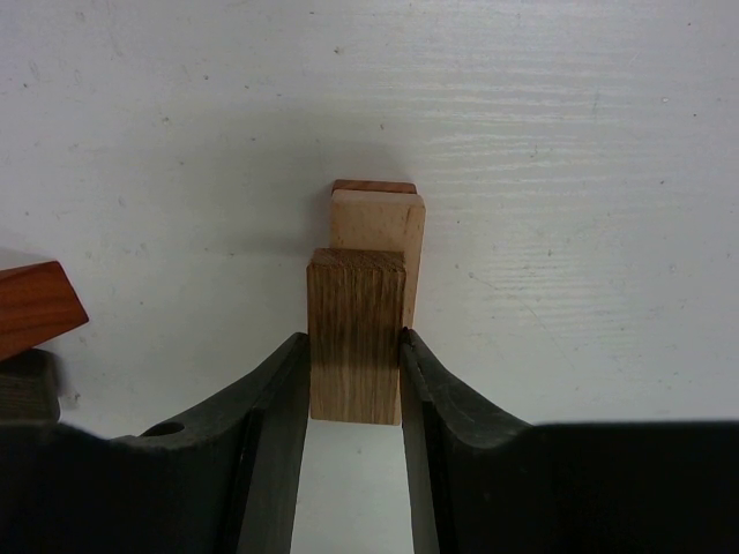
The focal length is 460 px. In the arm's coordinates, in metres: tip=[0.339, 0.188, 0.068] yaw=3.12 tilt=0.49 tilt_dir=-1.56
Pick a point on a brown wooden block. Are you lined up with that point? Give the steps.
Brown wooden block: at (357, 335)
Going straight down, the gripper lands at: (355, 339)
Error right in the image ≈ 0.002 m
Error up in the image ≈ 0.005 m
Image right, in the arm's axes = (cos(yaw), sin(yaw)) = (cos(3.12), sin(3.12)) = (-1.000, 0.022)
Image up, in the arm's axes = (-sin(yaw), cos(yaw)) = (-0.022, -1.000)
Move = error right * image right + error up * image up = 0.002 * (-1.000, 0.022) + 0.005 * (-0.022, -1.000) = (-0.002, -0.005) m
Target = tip + move = (0.339, 0.188) + (-0.002, -0.005) = (0.337, 0.183) m
Distance to move = sqrt((-0.002)^2 + (-0.005)^2) = 0.005 m
Lined up (within 0.02 m)? 0.005 < 0.02, so yes
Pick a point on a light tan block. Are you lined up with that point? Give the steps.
Light tan block: at (387, 225)
Going straight down, the gripper lands at: (355, 339)
Error right in the image ≈ 0.011 m
Error up in the image ≈ 0.036 m
Image right, in the arm's axes = (cos(yaw), sin(yaw)) = (cos(3.12), sin(3.12)) = (-1.000, 0.022)
Image up, in the arm's axes = (-sin(yaw), cos(yaw)) = (-0.022, -1.000)
Move = error right * image right + error up * image up = 0.011 * (-1.000, 0.022) + 0.036 * (-0.022, -1.000) = (-0.012, -0.036) m
Target = tip + move = (0.339, 0.188) + (-0.012, -0.036) = (0.327, 0.152) m
Distance to move = sqrt((-0.012)^2 + (-0.036)^2) = 0.038 m
Lined up (within 0.02 m)? 0.038 >= 0.02, so no
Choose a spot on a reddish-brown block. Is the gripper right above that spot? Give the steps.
Reddish-brown block: at (373, 186)
Going straight down, the gripper lands at: (355, 339)
Error right in the image ≈ 0.006 m
Error up in the image ≈ 0.044 m
Image right, in the arm's axes = (cos(yaw), sin(yaw)) = (cos(3.12), sin(3.12)) = (-1.000, 0.022)
Image up, in the arm's axes = (-sin(yaw), cos(yaw)) = (-0.022, -1.000)
Move = error right * image right + error up * image up = 0.006 * (-1.000, 0.022) + 0.044 * (-0.022, -1.000) = (-0.007, -0.044) m
Target = tip + move = (0.339, 0.188) + (-0.007, -0.044) = (0.332, 0.144) m
Distance to move = sqrt((-0.007)^2 + (-0.044)^2) = 0.045 m
Lined up (within 0.02 m)? 0.045 >= 0.02, so no
